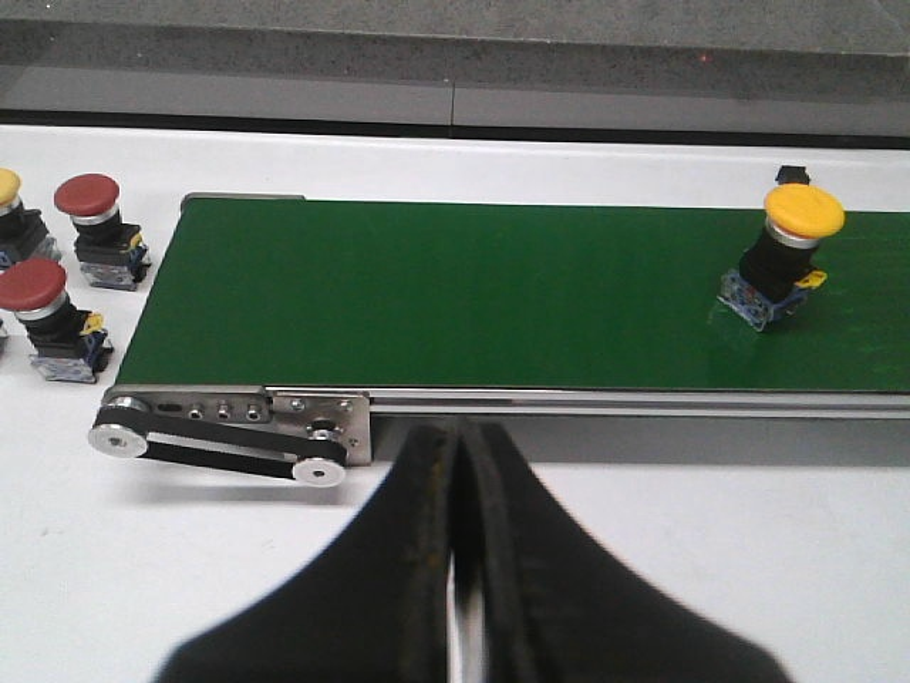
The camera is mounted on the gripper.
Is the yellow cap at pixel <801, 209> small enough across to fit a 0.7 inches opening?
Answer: no
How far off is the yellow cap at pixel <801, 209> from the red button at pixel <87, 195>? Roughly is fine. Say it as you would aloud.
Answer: sixteen inches
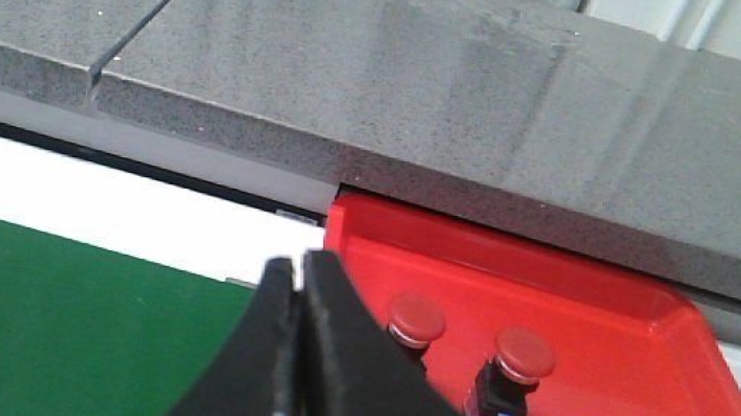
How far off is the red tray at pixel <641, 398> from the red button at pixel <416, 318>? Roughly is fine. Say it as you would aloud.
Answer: nine inches
